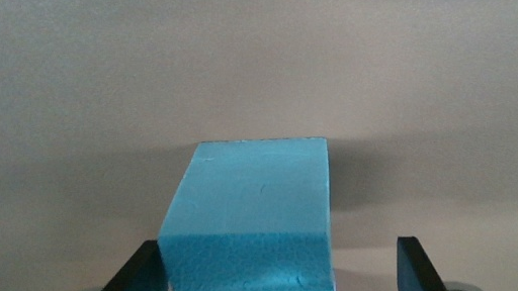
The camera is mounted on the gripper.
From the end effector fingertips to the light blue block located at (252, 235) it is 4.3 cm.
